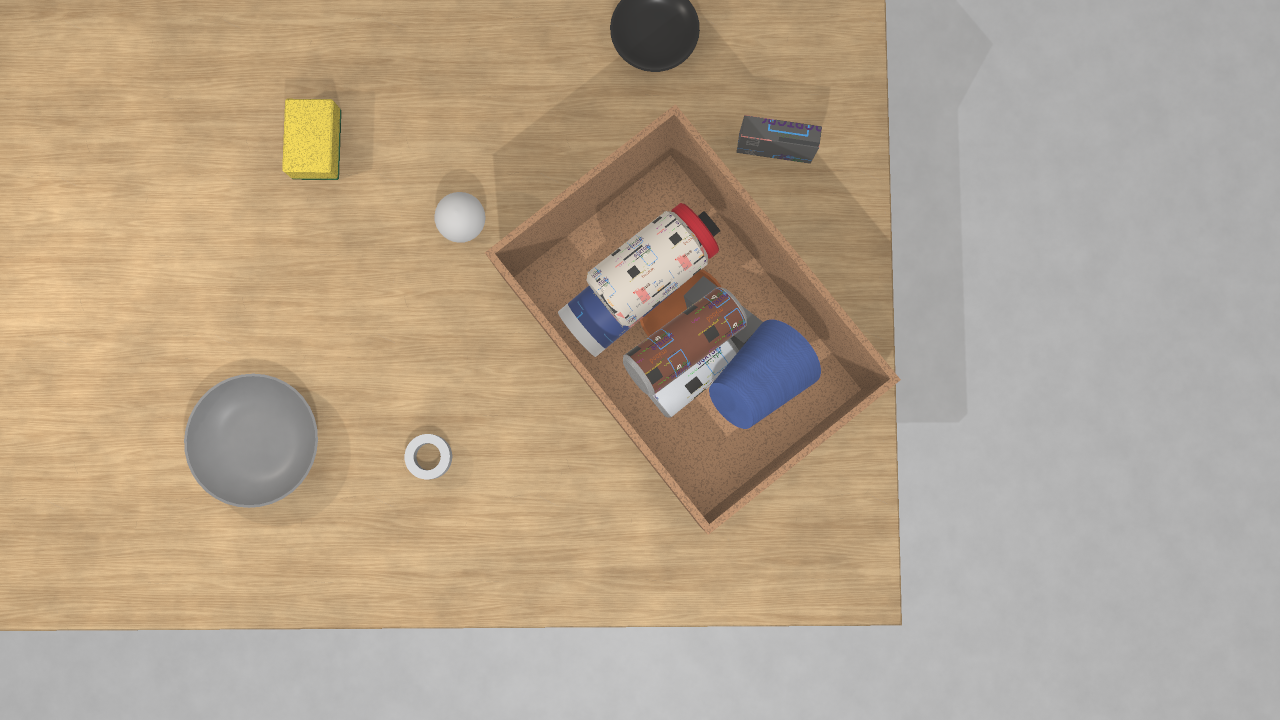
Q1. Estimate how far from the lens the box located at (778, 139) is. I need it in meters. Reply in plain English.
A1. Somewhere near 1.38 m.

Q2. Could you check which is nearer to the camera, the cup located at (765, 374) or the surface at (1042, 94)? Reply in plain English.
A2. The cup located at (765, 374) is in front.

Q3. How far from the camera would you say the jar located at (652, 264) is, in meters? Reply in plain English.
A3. The jar located at (652, 264) sits about 1.26 m away.

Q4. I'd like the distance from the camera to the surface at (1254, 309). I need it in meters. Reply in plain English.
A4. Roughly 2.23 m.

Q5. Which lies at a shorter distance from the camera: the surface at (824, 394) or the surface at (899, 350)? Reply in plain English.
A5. The surface at (824, 394), I think.

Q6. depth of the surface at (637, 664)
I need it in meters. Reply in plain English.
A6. Somewhere near 2.17 m.

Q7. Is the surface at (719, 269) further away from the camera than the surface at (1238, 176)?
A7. no

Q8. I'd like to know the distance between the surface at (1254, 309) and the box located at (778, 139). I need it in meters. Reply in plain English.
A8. 1.32 m or so.

